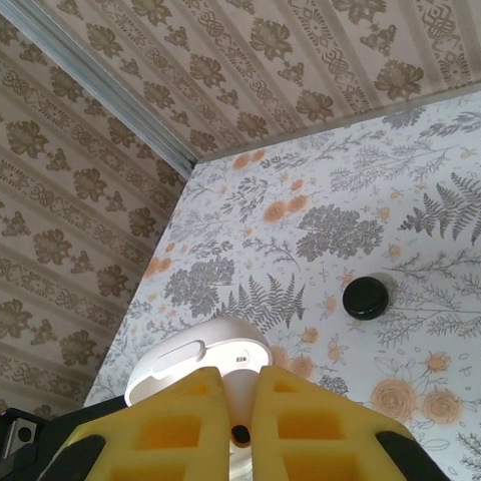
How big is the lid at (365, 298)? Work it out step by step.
Real span ≈ 4.7 cm
Edge pixels: (343, 298), (388, 298)
Apparent span = 388 − 343 = 45 px
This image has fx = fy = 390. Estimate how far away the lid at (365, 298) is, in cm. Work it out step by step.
Distance from the camera = focal length × real span / apparent span = 390 × 4.7 / 45 = 40.7 cm
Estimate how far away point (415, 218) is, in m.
0.45
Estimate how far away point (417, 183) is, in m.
0.47
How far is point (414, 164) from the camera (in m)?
0.49
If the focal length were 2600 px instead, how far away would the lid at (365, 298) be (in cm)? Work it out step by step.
Distance from the camera = focal length × real span / apparent span = 2600 × 4.7 / 45 = 271.6 cm
